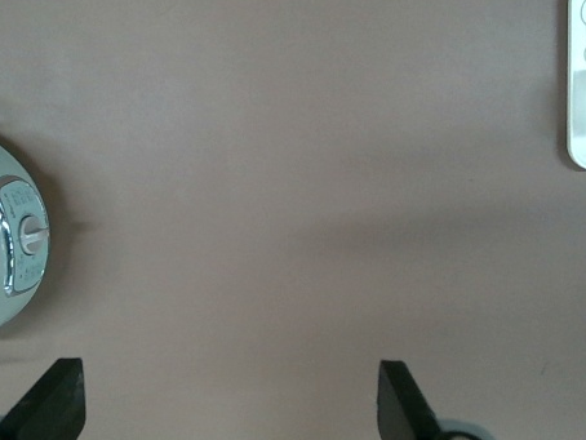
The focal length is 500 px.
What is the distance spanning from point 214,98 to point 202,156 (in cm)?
6.8

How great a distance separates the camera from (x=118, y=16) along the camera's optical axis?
21.15 inches

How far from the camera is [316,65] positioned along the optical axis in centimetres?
56.1

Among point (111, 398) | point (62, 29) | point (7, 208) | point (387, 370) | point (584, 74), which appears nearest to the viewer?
point (387, 370)

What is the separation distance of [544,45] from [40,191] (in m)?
0.603

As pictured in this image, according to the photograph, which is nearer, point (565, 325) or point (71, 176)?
point (71, 176)

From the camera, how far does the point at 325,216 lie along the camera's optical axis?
0.593 meters

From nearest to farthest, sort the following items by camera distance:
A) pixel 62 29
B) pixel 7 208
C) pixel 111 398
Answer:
pixel 7 208 < pixel 62 29 < pixel 111 398

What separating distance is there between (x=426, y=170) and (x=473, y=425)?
328mm

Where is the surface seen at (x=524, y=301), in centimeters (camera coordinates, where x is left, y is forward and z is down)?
(-28.0, 62.6, 9.8)

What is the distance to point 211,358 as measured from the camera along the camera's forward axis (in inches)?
24.27

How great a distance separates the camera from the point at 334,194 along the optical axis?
0.589 m

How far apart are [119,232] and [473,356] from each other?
456 millimetres

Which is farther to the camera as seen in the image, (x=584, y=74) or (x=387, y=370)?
(x=584, y=74)

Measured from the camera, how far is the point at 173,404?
62.5 centimetres

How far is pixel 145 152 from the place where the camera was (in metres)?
0.567

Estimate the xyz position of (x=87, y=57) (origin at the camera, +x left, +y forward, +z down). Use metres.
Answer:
(0.233, 0.543, -0.184)

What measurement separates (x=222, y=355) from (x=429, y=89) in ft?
1.309

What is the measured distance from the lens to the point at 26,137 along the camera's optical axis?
1.822ft

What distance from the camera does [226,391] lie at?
0.626m

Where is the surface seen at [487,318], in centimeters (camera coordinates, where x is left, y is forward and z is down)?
(-23.5, 62.7, 11.9)

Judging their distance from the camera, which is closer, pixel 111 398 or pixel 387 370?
pixel 387 370

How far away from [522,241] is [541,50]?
22.1cm
